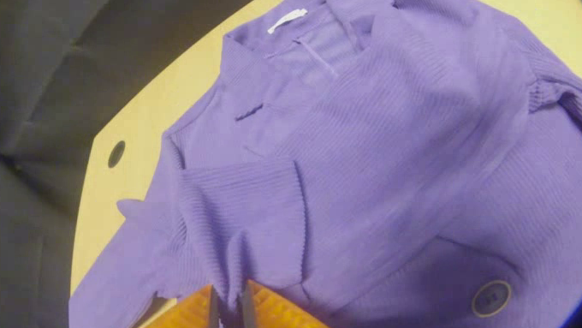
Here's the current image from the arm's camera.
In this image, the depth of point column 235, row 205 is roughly 0.17 m.
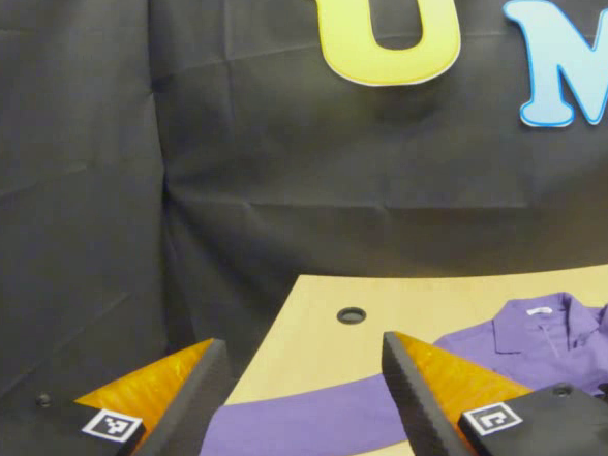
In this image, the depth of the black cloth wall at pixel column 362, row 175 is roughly 0.73 m.
